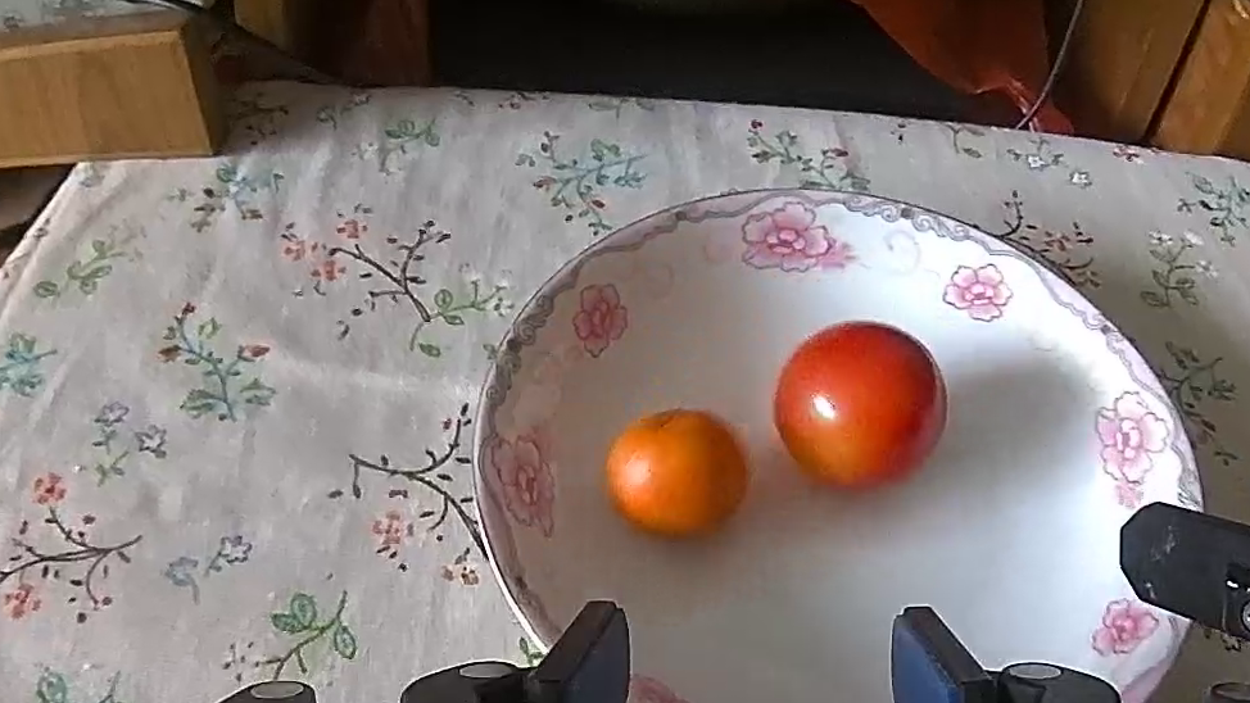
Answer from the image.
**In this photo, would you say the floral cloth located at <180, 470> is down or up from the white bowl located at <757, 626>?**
up

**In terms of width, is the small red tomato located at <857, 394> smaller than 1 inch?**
Nope.

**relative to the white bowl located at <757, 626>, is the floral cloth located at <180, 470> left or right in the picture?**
left

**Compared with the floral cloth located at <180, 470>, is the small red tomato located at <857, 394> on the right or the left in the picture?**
right

